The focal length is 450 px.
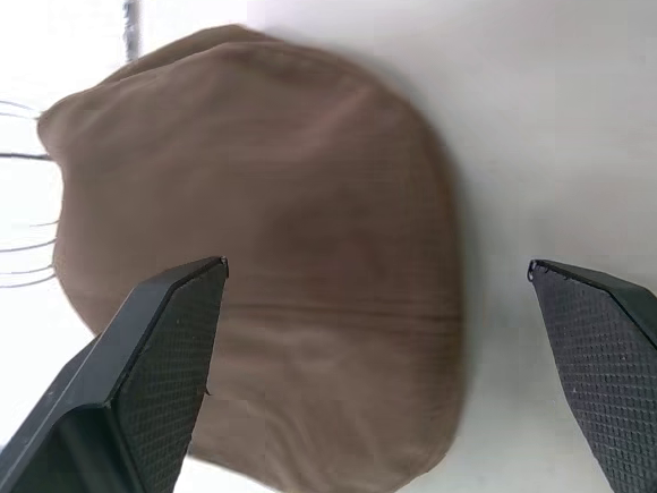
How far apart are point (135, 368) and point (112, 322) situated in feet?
0.034

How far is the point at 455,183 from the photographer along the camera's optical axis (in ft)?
0.367

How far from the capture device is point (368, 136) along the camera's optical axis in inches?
4.59

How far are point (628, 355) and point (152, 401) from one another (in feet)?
0.238

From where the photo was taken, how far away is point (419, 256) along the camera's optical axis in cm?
11.3

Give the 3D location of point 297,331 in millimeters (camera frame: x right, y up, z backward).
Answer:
(-8, -22, -114)

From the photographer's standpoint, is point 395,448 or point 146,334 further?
point 395,448

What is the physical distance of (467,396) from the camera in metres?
0.113

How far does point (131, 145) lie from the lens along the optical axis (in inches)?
5.77

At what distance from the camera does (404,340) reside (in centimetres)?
11.2

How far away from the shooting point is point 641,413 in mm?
66

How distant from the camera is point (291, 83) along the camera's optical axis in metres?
0.124

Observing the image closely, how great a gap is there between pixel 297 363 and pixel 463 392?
0.044 m

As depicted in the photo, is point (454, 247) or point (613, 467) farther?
point (454, 247)

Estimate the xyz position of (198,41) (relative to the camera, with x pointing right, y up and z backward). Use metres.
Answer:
(-0.051, 0.081, -0.174)

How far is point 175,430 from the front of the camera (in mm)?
73

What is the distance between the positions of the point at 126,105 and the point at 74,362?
11.5 centimetres

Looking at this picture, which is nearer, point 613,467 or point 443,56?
point 613,467

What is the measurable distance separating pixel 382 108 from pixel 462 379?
0.244 ft

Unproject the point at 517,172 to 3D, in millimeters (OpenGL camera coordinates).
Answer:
(44, 17, -102)

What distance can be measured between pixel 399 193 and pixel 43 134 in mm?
152
